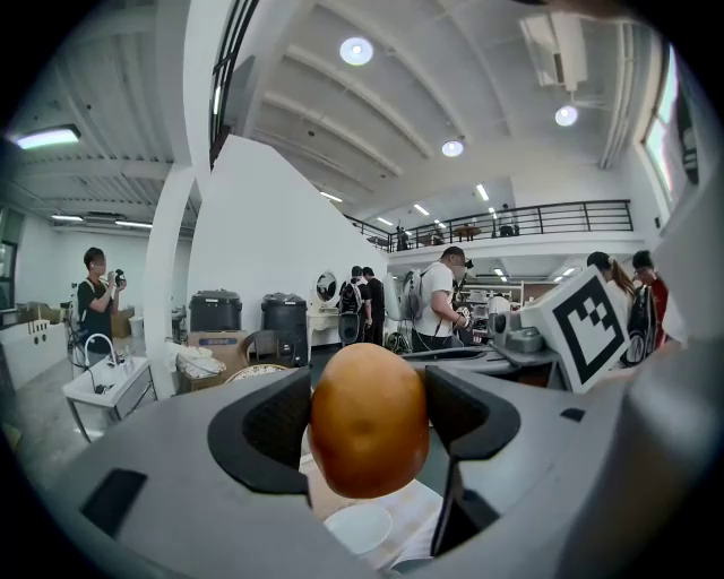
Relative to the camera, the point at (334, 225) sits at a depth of 328 cm.
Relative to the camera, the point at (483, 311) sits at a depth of 430 cm.
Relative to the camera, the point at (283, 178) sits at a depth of 250 cm.
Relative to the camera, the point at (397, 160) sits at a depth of 549 cm.
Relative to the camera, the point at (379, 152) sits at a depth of 519 cm.
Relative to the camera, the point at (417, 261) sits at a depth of 580 cm.
